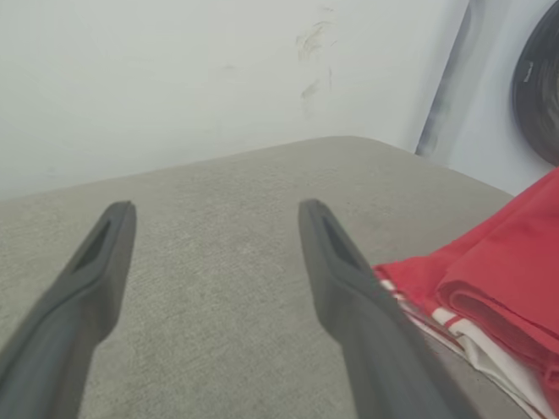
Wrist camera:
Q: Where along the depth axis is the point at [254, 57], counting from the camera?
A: 25.8in
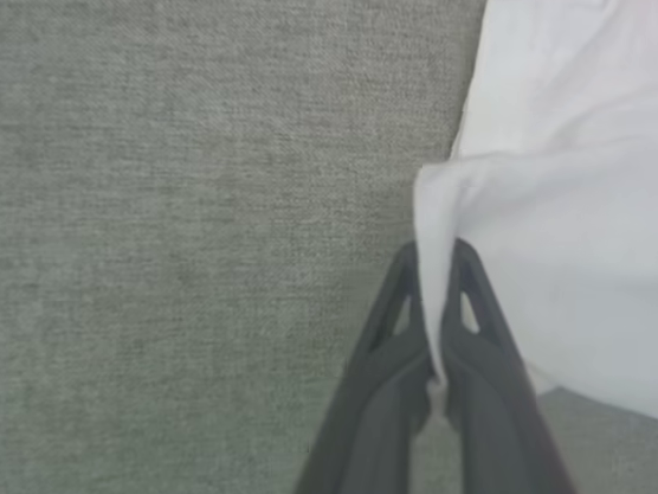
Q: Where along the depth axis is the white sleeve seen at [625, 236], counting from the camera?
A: 5.7in
